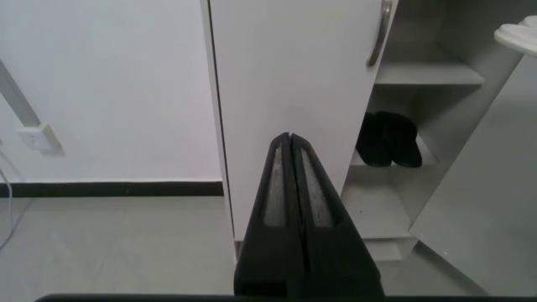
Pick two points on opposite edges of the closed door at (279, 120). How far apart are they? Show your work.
Actual size ≈ 23.4 cm
Edge pixels: (221, 120), (362, 120)
Size in pixels = 362 − 221 = 141 px
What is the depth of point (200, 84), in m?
0.702
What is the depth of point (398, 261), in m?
0.826
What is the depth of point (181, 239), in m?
0.850
